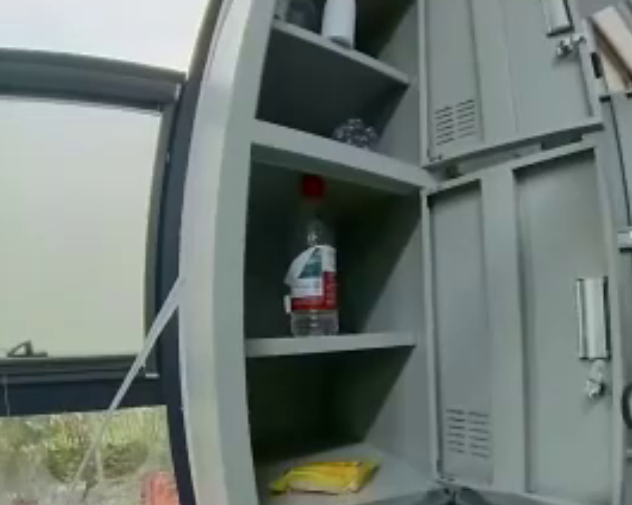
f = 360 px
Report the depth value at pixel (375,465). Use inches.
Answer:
About 18.6 inches.
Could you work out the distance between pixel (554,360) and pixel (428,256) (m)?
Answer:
About 0.227 meters.
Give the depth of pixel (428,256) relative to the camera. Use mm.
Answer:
About 489 millimeters.
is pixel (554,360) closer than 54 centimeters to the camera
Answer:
Yes.
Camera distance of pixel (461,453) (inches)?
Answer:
About 15.8 inches.
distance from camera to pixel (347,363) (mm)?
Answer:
About 706 millimeters.
